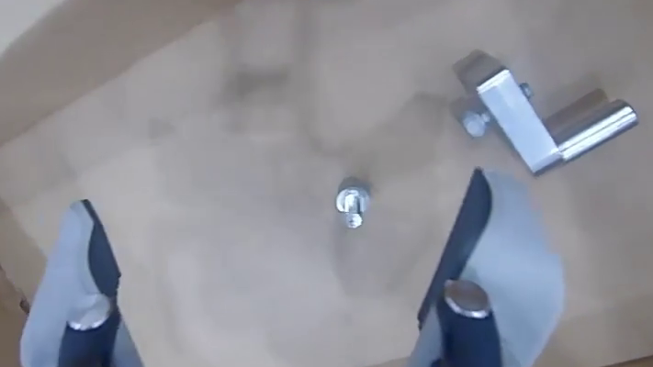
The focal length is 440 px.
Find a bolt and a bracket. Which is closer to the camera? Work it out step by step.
Bolt: at (349, 203), depth ~ 16.3 cm
Bracket: at (520, 121), depth ~ 12.6 cm
Comparison: 12.6 < 16.3
Closer: bracket
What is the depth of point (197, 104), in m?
0.166
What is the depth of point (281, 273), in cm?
19.2
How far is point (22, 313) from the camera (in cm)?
22.4
